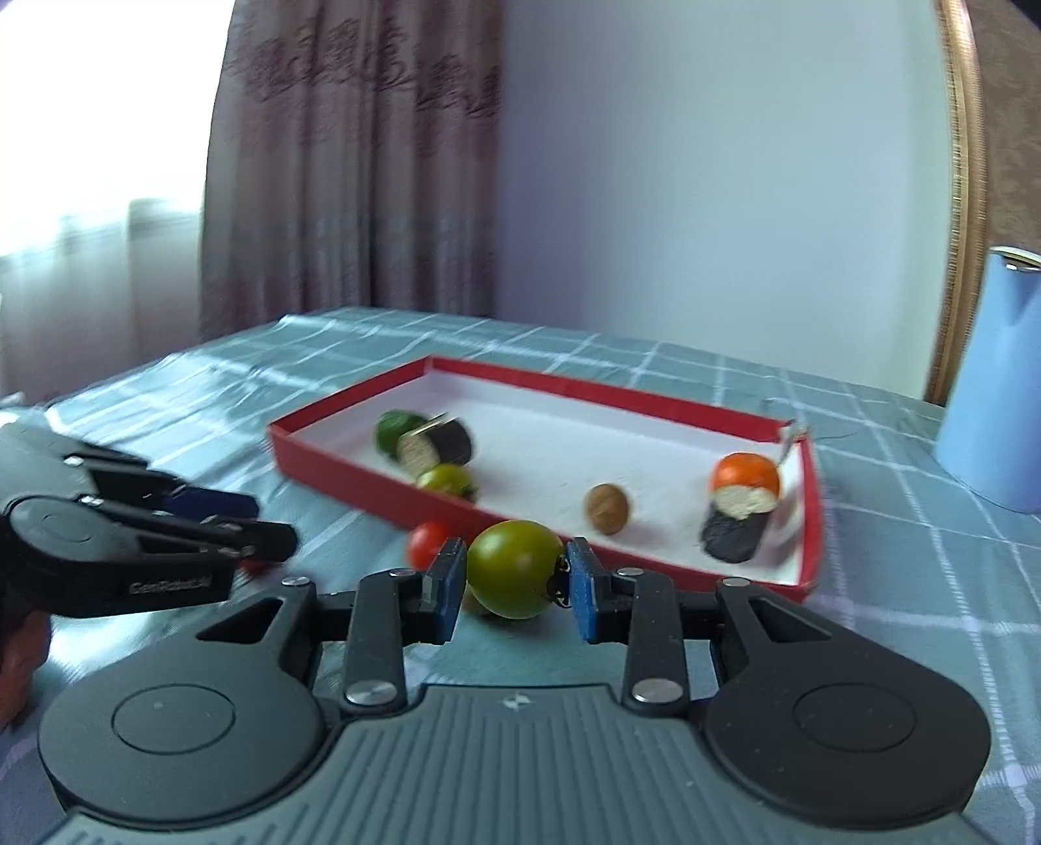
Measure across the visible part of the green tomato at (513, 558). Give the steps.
Physical size ≈ 3.0 cm
Edge pixels: (497, 615), (524, 520)
Apparent size = √((524 - 497)² + (615 - 520)²) = 99 px
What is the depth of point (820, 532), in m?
0.199
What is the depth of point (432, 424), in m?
0.296
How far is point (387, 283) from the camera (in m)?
1.141
